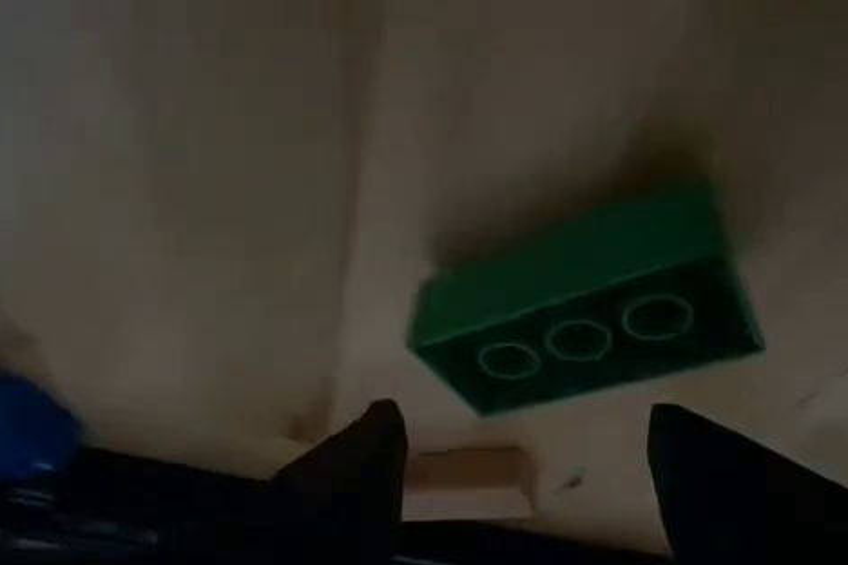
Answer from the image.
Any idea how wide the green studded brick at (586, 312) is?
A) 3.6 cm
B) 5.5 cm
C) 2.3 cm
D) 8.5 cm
A

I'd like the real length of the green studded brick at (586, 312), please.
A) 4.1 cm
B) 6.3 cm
B

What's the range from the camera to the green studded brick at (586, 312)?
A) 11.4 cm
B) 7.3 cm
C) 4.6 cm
A

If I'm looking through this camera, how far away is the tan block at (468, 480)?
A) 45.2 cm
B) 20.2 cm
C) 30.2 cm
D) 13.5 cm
B

